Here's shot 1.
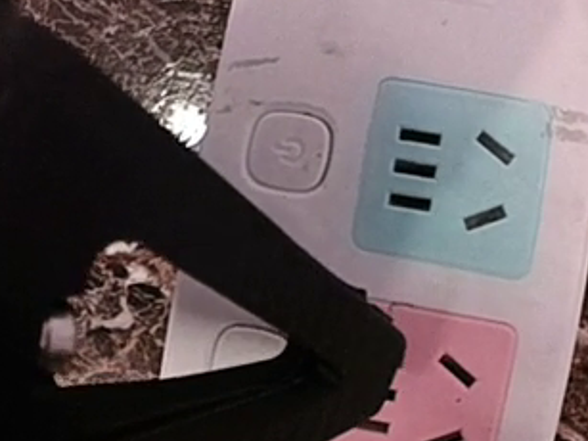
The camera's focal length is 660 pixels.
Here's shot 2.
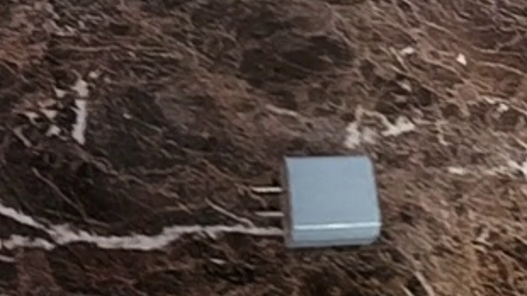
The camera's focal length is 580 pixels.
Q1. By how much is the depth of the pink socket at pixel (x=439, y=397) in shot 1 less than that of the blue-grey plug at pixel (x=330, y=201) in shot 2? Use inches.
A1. 6

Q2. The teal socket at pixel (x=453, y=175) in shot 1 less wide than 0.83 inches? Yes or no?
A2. No.

